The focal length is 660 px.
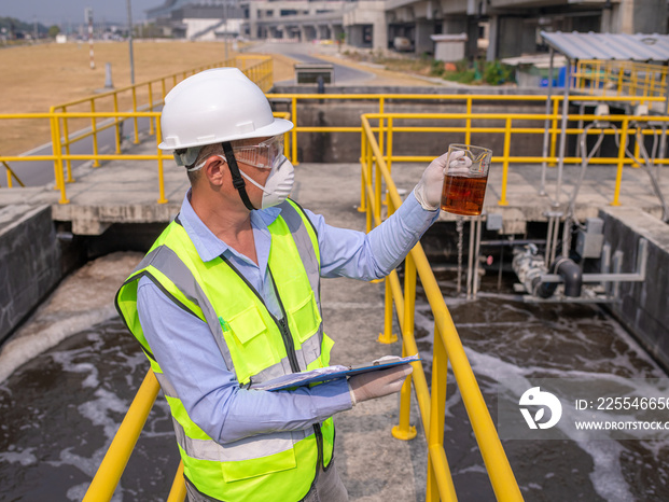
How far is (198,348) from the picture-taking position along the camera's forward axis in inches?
60.5

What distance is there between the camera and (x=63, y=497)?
5161 millimetres

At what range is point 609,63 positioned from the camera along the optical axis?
22.5m

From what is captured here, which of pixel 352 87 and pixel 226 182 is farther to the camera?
pixel 352 87

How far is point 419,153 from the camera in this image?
17.2m

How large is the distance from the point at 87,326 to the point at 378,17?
6406 cm

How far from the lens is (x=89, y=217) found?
8.33m

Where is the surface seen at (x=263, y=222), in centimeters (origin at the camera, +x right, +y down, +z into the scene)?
(-20, -8, 184)

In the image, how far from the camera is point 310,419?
5.19 feet

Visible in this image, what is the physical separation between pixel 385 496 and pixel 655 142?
7489mm

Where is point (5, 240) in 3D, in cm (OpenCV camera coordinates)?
(-357, -11, 713)

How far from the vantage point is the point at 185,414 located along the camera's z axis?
1.65 metres

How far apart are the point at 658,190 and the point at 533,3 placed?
75.8 ft

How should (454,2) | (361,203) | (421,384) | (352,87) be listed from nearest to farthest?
(421,384), (361,203), (352,87), (454,2)

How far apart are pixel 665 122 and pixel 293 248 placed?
7.89 meters

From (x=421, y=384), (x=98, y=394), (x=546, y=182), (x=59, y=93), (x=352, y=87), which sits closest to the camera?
(x=421, y=384)

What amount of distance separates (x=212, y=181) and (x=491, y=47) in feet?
118

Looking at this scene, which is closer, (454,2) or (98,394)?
(98,394)

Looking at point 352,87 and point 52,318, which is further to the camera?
point 352,87

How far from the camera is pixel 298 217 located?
1977 mm

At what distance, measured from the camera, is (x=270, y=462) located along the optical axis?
1.66 m

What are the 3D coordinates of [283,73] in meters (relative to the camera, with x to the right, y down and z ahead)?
(-3.11, -10.89, 40.44)

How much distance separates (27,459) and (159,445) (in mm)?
1100
